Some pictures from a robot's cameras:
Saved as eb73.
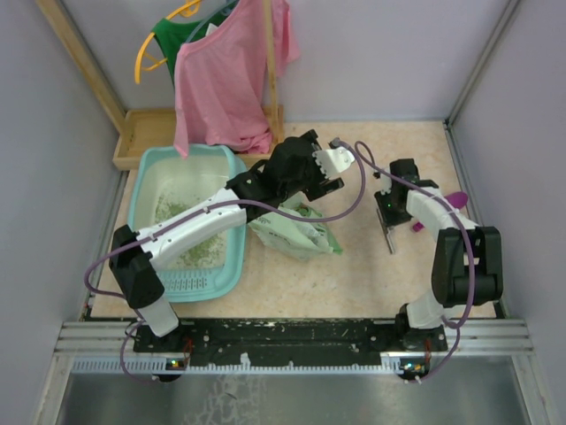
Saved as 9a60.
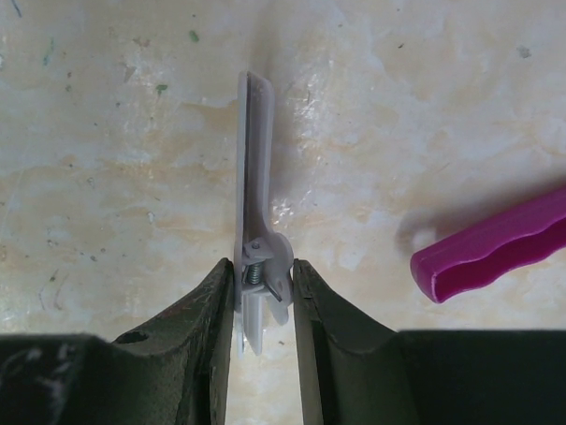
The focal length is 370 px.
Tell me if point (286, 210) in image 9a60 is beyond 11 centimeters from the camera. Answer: yes
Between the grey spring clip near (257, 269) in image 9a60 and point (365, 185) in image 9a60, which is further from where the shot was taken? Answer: point (365, 185) in image 9a60
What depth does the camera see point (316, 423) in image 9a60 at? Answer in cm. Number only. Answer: 7.7
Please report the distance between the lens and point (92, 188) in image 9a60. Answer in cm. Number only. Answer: 16.5
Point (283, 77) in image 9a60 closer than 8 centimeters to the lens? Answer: no
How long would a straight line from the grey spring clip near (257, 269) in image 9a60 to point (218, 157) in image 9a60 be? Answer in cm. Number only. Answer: 5.5
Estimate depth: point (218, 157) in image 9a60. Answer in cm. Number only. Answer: 16.4
